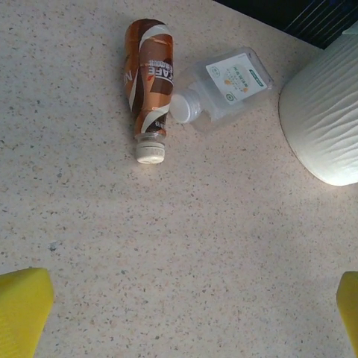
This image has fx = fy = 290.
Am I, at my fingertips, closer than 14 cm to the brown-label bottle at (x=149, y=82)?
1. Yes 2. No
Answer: 2
